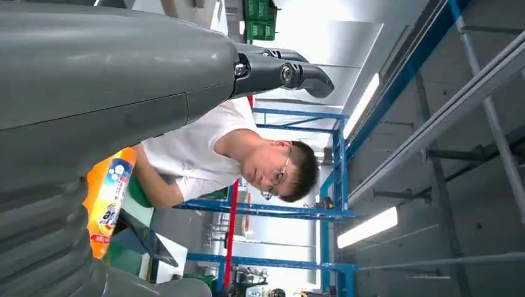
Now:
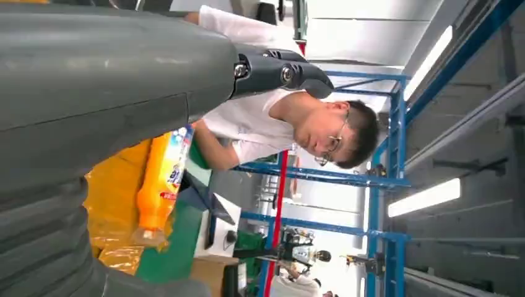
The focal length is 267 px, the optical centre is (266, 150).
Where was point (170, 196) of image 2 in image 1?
[102, 239]
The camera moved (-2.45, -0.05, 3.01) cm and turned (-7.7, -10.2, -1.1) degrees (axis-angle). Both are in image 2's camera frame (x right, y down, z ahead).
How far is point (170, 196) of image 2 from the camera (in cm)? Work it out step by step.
Match in image 1: (102, 239)
Lens distortion: small
With the camera's turn undone = (102, 239) rotated by (7.7, 10.2, 1.1) degrees = (164, 193)
Parallax in x = 164 - 170 = -6 px, too small to triangulate
Depth by eye ≈ 54.4 cm
